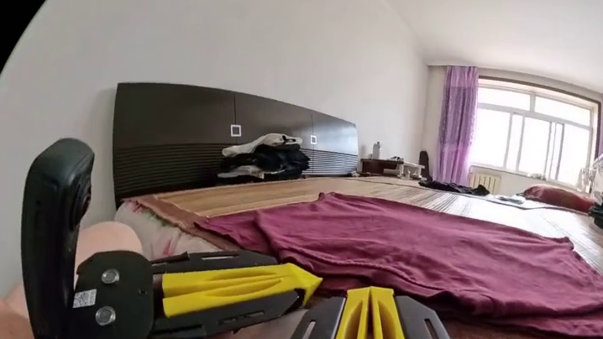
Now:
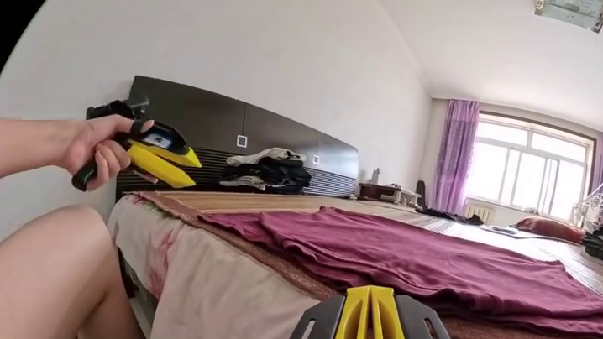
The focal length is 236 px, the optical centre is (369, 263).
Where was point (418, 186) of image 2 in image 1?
[421, 157]
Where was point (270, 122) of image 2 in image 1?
[263, 107]
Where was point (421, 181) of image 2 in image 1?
[423, 151]
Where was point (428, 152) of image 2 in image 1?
[429, 121]
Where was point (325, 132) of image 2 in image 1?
[320, 111]
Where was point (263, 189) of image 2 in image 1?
[261, 177]
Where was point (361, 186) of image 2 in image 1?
[362, 162]
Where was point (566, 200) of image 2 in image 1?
[573, 165]
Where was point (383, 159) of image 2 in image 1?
[383, 131]
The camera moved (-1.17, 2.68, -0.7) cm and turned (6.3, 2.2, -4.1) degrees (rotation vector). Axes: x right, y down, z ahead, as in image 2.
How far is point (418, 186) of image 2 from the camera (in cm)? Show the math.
Same point in image 1: (421, 157)
Lens distortion: too large to triangulate
Depth by eye ≈ 449.9 cm
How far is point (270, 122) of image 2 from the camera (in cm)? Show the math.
Same point in image 1: (263, 107)
Lens distortion: too large to triangulate
Depth by eye ≈ 144.5 cm
